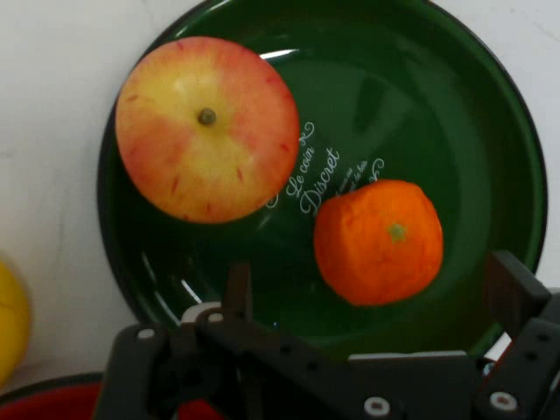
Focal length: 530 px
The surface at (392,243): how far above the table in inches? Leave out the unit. 2.1
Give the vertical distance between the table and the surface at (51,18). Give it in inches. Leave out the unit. 0.0
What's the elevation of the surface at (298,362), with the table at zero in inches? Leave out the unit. 6.7
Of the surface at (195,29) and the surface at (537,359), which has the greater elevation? surface at (537,359)
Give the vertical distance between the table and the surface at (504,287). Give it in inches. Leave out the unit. 4.6
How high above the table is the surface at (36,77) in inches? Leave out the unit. 0.0
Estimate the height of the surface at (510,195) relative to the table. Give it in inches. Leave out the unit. 0.8
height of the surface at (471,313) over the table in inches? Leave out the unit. 0.8
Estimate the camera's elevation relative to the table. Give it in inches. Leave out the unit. 11.1
